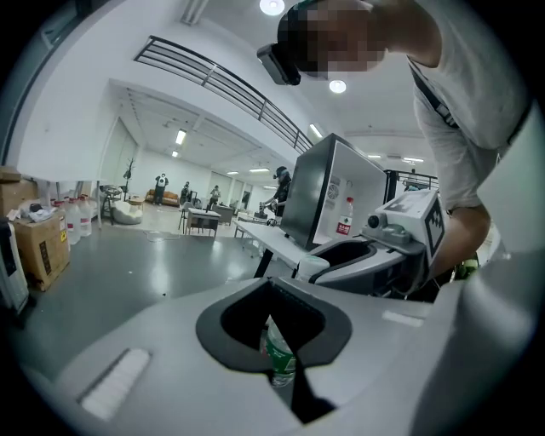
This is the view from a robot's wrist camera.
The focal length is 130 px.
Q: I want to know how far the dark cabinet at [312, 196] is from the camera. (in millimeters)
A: 518 millimeters
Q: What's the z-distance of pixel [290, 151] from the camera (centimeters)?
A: 365.9 centimeters
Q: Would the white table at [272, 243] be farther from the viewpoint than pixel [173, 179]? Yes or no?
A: No
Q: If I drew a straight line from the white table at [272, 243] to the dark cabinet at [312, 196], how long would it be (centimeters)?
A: 25.3 centimeters
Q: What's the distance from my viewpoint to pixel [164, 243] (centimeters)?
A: 167.9 centimeters
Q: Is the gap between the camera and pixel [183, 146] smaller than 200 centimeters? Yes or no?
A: No
